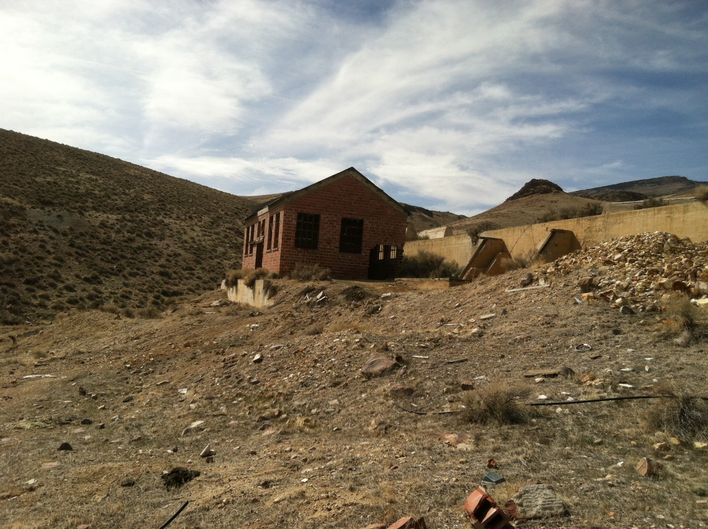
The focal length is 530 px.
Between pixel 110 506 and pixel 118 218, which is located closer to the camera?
pixel 110 506

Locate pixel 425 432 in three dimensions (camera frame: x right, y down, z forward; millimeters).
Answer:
(790, 1848, 5859)

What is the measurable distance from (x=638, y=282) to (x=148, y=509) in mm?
8392

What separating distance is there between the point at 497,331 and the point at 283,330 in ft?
18.7

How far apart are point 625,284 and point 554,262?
284 cm

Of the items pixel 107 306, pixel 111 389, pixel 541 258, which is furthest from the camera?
pixel 107 306

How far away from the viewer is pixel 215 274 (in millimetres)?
39781

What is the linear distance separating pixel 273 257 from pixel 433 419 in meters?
15.2

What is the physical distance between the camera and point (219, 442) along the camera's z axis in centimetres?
710

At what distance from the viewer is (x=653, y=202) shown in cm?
2059

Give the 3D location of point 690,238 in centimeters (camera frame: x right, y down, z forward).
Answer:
(690, -53, 1091)

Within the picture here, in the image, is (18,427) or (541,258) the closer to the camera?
(18,427)

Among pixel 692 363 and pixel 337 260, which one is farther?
pixel 337 260

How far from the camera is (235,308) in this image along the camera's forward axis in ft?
63.4

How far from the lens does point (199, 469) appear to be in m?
6.08

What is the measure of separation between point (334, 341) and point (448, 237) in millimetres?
12543

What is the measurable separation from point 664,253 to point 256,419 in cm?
815

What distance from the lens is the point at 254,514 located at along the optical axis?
15.0 feet

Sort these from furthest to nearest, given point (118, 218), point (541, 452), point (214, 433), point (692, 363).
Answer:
point (118, 218), point (214, 433), point (692, 363), point (541, 452)

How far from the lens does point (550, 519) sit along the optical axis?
3795 millimetres

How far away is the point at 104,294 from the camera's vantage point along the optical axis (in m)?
31.3

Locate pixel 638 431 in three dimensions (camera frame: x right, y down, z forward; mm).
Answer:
(2713, 1597, 5082)

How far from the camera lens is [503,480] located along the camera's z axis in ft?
14.6
